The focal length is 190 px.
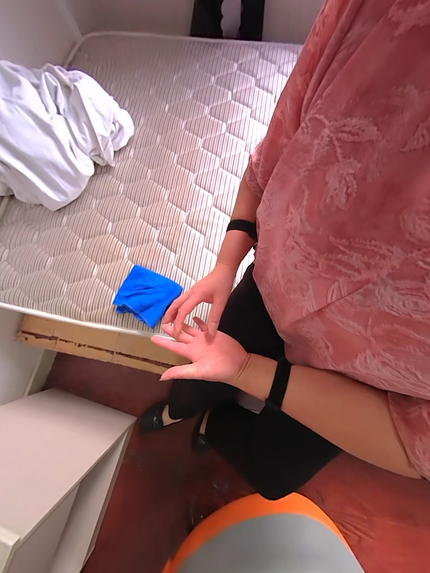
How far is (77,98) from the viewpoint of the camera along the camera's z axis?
0.530 metres

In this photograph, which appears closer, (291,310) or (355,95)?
(355,95)

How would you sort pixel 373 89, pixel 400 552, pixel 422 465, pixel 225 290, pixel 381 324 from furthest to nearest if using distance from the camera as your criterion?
pixel 400 552 → pixel 225 290 → pixel 422 465 → pixel 381 324 → pixel 373 89

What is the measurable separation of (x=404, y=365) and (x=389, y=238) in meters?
0.118

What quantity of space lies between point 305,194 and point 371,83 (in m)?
0.085

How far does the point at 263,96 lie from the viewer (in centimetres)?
69.0

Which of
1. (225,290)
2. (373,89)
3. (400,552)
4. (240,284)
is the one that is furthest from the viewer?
(400,552)

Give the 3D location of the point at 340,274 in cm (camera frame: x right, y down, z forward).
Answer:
(13.1, -1.2, 19.6)

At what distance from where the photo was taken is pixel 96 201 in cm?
63.8

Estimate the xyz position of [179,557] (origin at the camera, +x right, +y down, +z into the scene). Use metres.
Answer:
(-0.105, 0.796, 0.553)

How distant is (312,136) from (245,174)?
20.4 cm

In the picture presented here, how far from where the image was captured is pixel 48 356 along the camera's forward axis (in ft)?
3.047

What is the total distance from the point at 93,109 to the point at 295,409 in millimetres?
880

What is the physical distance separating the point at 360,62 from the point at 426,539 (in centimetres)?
154.8

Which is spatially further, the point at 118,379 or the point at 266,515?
the point at 118,379

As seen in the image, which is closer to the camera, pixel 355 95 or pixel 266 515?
pixel 355 95

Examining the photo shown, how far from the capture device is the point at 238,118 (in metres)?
0.682

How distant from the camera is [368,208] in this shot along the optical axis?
16.7 centimetres

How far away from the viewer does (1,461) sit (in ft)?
1.965

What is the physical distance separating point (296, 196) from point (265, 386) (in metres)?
0.272

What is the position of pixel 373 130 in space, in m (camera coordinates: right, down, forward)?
(0.123, -0.121, 0.146)

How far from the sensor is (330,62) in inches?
6.27

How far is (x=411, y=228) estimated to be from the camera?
0.147 meters
